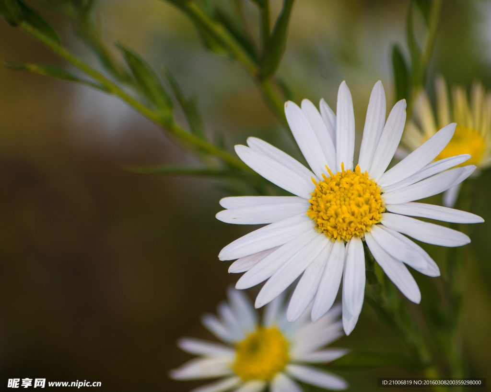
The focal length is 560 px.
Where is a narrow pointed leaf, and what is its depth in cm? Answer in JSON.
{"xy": [181, 171], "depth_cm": 9.9}
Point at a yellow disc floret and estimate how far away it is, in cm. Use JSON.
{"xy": [346, 205], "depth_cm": 8.8}
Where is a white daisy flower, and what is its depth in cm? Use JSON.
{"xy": [342, 208], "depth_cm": 8.8}
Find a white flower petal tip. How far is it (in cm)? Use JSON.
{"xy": [344, 129], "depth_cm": 8.9}
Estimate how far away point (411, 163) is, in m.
0.086
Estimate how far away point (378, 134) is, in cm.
8.9
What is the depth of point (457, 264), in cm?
10.1
